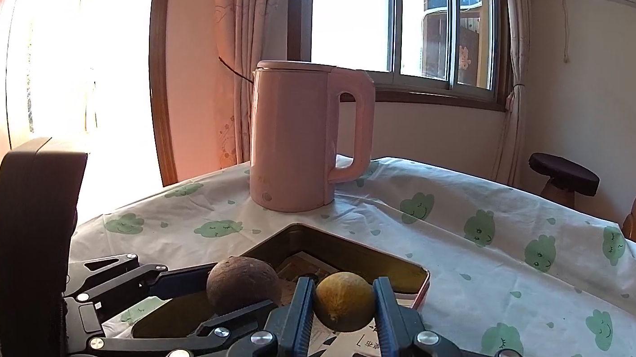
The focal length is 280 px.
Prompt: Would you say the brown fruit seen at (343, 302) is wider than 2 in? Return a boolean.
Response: false

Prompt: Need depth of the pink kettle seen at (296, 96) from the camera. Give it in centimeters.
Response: 33.8

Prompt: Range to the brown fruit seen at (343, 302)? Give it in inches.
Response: 4.1

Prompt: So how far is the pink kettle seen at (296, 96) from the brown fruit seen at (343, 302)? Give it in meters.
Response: 0.308

